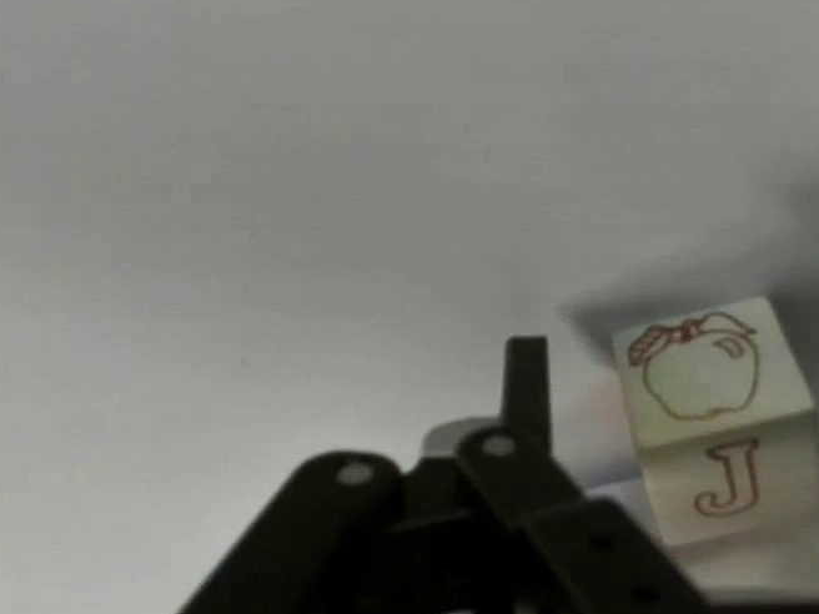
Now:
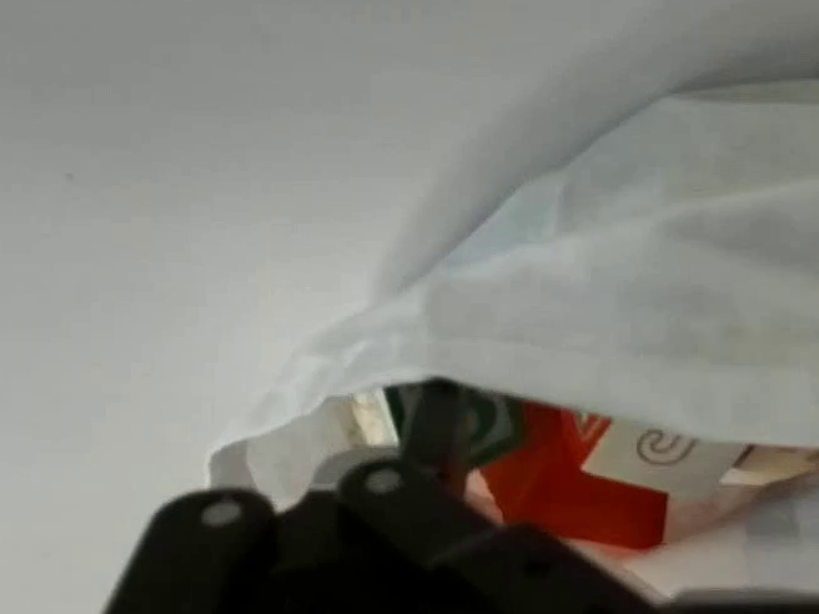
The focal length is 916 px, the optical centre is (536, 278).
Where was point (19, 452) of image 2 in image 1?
[49, 560]
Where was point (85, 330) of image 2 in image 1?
[175, 481]
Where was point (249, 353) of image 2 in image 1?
hidden
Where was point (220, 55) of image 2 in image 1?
[435, 308]
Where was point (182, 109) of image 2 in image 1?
[376, 339]
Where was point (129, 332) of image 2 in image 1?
[215, 494]
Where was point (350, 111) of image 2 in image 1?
hidden
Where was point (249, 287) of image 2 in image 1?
hidden
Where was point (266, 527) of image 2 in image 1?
on the gripper
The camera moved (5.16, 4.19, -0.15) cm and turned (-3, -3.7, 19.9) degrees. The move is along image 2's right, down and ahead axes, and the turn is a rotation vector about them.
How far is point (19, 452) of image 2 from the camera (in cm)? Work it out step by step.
Match in image 1: (49, 560)
Lens distortion: small
Without the rotation = (49, 560) rotated by (3, 3.7, -19.9) degrees = (239, 634)
Shift in x = 239 - 19 = 220 px
Pixels from centre = 239 - 536 = -297 px
Depth = (focal length * move right - pixels from centre * move ahead) / shift = (916 * 5.16 - (-297) * (-0.15)) / 220 = (4726.56 - 44.55) / 220 = 4682.01 / 220 = 21.3 cm
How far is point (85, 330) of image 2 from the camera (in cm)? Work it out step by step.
Match in image 1: (175, 481)
Lens distortion: small
Without the rotation = (175, 481) rotated by (3, 3.7, -19.9) degrees = (324, 525)
Shift in x = 324 - 85 = 239 px
Pixels from centre = 324 - 536 = -212 px
Depth = (focal length * move right - pixels from centre * move ahead) / shift = (916 * 5.16 - (-212) * (-0.15)) / 239 = (4726.56 - 31.8) / 239 = 4694.76 / 239 = 19.6 cm
